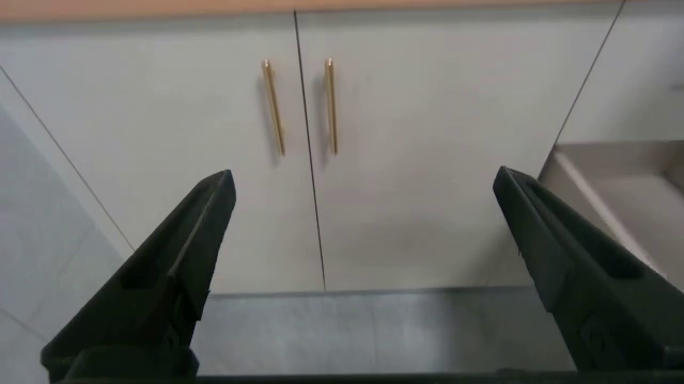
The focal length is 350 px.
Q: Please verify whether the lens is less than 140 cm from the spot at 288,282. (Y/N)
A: Y
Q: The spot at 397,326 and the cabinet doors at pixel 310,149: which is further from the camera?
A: the spot at 397,326
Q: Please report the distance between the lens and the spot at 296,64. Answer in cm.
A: 47.1 cm
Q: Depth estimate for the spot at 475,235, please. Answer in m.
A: 0.710 m
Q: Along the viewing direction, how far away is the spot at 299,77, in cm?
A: 48.5 cm
